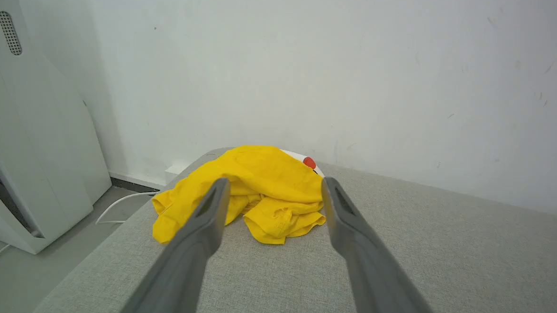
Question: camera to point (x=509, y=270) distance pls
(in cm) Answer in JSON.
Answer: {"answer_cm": 27.6}

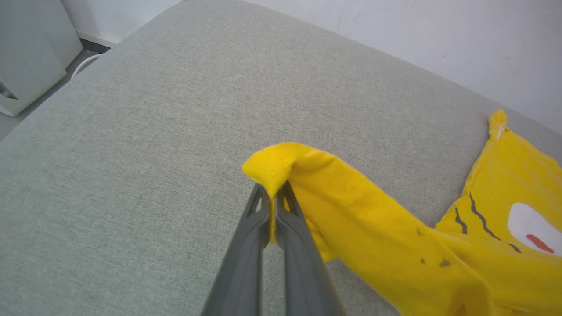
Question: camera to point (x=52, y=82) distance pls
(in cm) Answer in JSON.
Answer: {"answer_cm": 65.2}

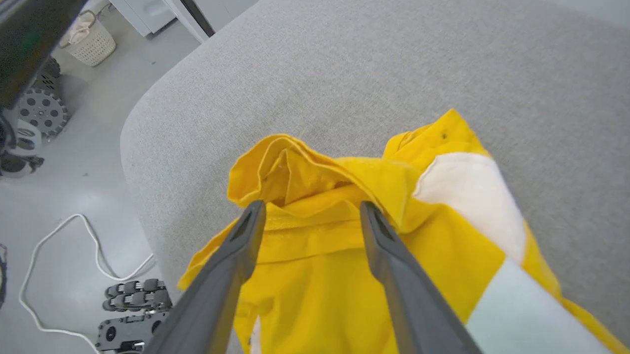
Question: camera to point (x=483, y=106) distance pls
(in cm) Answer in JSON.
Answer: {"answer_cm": 18.0}

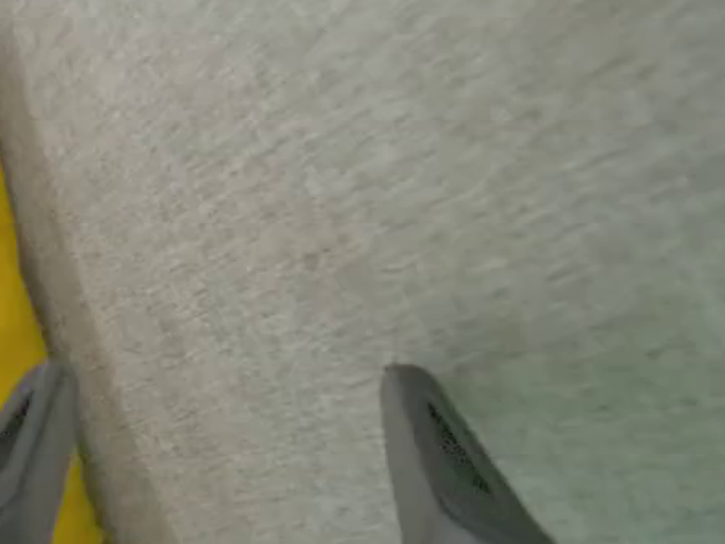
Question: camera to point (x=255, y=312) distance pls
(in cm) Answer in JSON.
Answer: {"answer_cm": 12.3}

